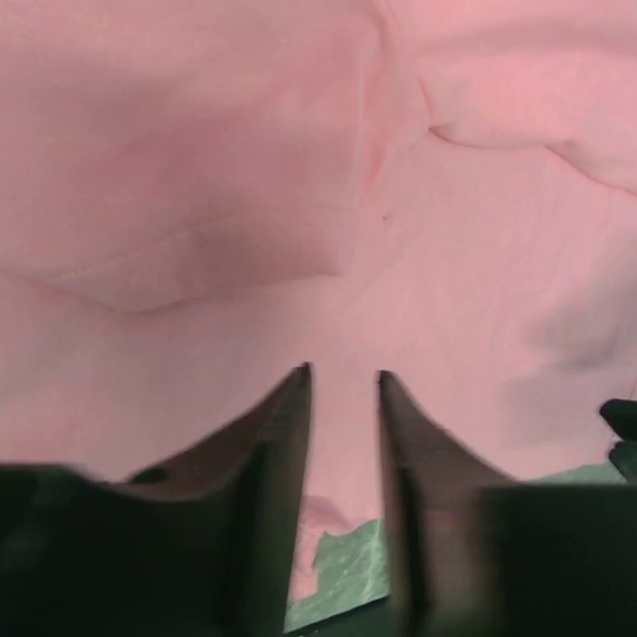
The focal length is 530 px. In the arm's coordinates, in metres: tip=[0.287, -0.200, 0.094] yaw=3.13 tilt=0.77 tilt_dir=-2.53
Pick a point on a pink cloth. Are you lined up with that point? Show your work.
Pink cloth: at (472, 192)
Spot straight below the gripper: (221, 286)
Gap right in the image ≈ 0.136 m
Gap up in the image ≈ 0.020 m
Image right, in the arm's axes = (cos(yaw), sin(yaw)) = (cos(3.13), sin(3.13)) = (-1.000, 0.012)
Image up, in the arm's axes = (-sin(yaw), cos(yaw)) = (-0.012, -1.000)
Move = gap right × image right + gap up × image up = 0.136 × (-1.000, 0.012) + 0.020 × (-0.012, -1.000) = (-0.136, -0.018) m
New position = tip + move = (0.287, -0.200) + (-0.136, -0.018) = (0.151, -0.218) m
Length of the move = √((-0.136)² + (-0.018)²) = 0.137 m
Lined up (within 0.02 m)? 0.137 ≥ 0.02, so no
